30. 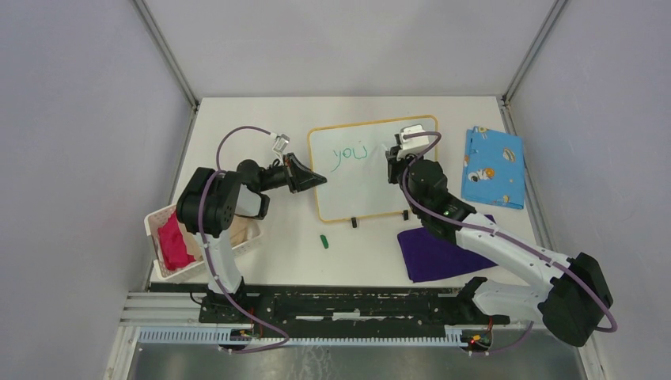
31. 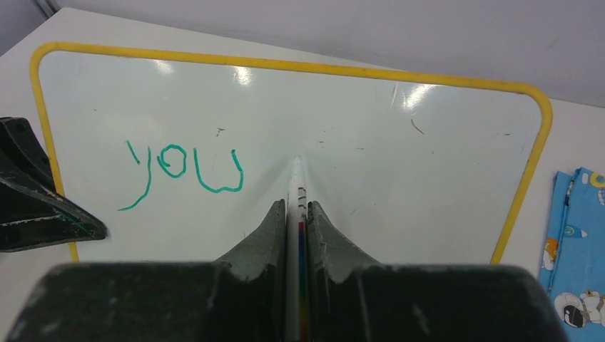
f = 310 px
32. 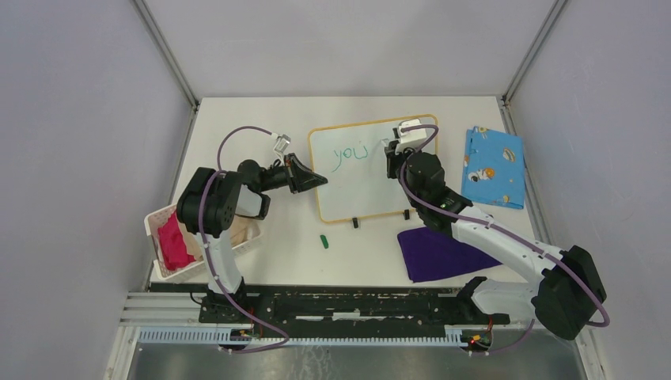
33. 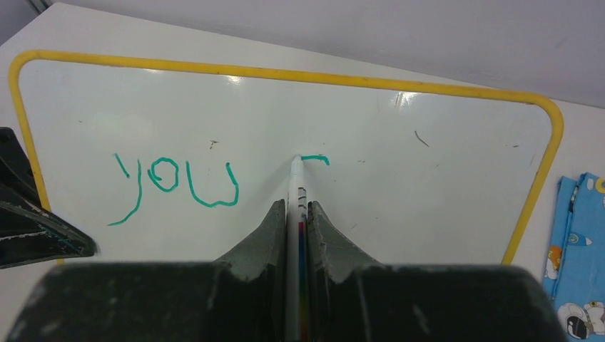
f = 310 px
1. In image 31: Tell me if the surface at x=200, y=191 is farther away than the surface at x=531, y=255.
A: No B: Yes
A: No
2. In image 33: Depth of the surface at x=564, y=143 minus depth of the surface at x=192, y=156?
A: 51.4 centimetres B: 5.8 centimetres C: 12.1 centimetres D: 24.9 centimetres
D: 24.9 centimetres
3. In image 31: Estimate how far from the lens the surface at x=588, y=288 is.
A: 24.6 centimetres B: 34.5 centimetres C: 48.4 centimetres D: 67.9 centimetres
B: 34.5 centimetres
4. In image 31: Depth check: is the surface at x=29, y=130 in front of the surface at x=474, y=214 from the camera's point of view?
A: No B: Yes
A: No
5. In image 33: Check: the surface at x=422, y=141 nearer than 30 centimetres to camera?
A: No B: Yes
B: Yes
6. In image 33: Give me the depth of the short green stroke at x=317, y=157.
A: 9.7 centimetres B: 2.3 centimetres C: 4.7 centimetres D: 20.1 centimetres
D: 20.1 centimetres
